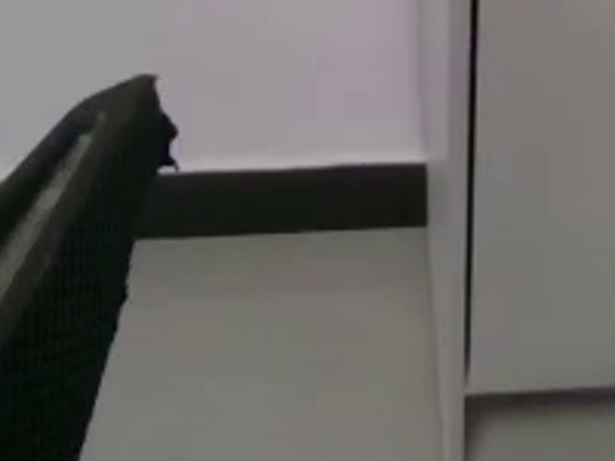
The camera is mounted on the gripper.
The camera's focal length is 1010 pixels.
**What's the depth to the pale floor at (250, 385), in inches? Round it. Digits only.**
32

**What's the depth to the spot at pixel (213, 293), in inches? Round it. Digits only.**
34

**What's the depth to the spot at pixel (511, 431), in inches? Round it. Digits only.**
29

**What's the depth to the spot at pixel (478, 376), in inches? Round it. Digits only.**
24

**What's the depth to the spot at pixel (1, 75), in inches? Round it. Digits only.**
32

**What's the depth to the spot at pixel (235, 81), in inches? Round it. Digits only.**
32

